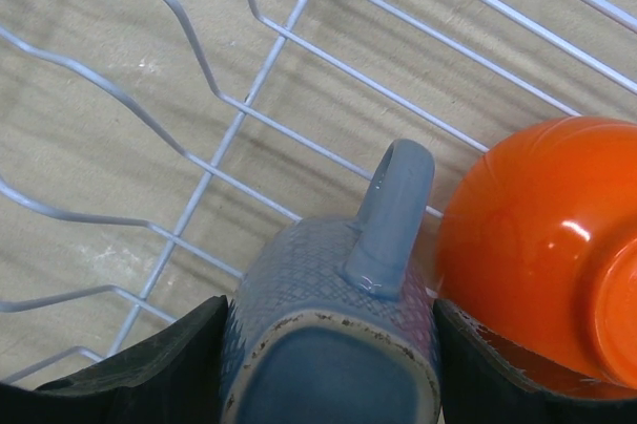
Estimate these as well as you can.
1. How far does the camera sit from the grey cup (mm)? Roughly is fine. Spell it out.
ninety-four millimetres
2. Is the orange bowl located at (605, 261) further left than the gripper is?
no
